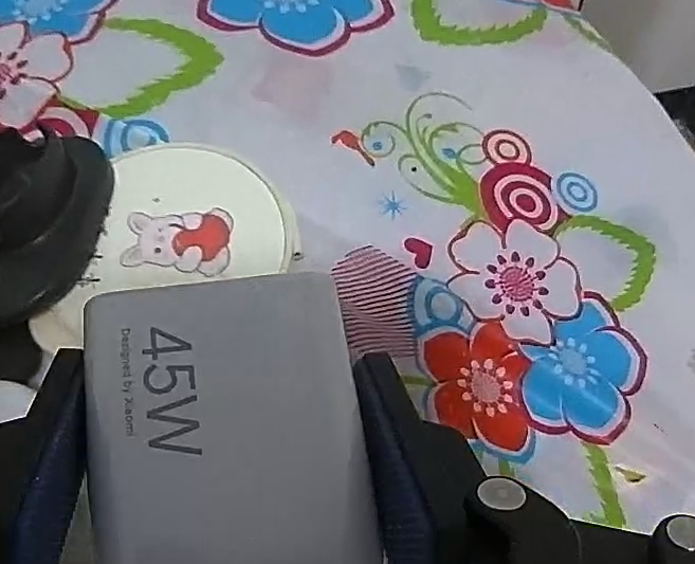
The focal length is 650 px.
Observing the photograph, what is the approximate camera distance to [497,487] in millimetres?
84

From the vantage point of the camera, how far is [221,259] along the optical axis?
17.6 centimetres

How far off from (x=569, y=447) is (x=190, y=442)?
0.107 m

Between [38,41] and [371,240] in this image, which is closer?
[371,240]

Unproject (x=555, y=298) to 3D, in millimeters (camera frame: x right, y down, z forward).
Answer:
(62, 6, 185)

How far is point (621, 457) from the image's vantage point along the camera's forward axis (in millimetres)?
161

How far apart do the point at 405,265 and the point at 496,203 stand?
0.039 m

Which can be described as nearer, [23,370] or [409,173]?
[23,370]

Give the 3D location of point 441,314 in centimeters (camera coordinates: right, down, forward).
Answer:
(2.6, 0.9, 18.0)

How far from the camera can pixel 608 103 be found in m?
0.232

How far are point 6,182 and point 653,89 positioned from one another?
1243mm

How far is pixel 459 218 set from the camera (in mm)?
199

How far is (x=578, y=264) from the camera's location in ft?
0.631

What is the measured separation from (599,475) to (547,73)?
6.02 inches

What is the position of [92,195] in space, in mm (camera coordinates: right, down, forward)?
(-73, -24, 177)

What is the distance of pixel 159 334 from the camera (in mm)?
104

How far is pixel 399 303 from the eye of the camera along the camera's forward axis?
0.182 metres

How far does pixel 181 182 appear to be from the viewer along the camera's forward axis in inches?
7.42

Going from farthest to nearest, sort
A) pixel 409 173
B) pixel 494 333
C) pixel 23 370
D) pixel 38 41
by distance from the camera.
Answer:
pixel 38 41
pixel 409 173
pixel 494 333
pixel 23 370

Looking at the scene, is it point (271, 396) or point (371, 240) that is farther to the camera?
point (371, 240)

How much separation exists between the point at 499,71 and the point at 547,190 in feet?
0.193

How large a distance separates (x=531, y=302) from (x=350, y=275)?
0.053m

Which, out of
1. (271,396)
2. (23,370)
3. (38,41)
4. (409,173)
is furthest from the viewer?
(38,41)
